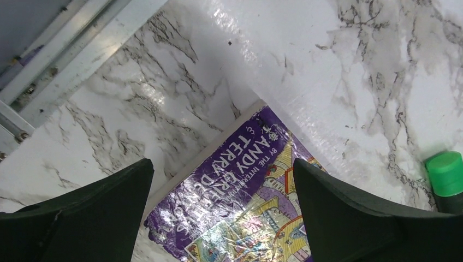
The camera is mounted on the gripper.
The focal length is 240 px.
- fingertip plane to the green marker: 0.8 inches.
- the book distance from viewpoint: 7.1 inches.
- the green marker side-to-side offset: Right by 7.1 inches.
